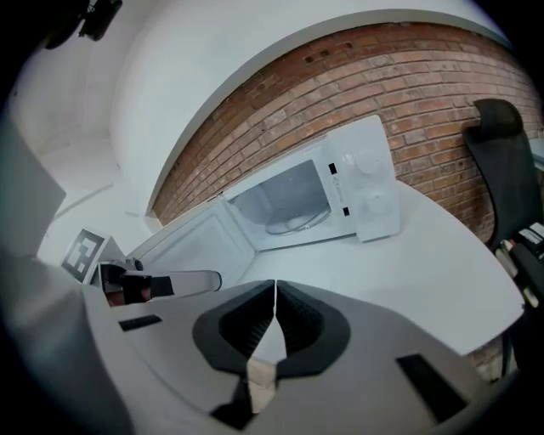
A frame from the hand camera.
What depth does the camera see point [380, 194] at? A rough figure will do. 8 inches
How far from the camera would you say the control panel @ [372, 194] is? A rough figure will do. 8 inches
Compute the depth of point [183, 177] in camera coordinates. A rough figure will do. 37 inches
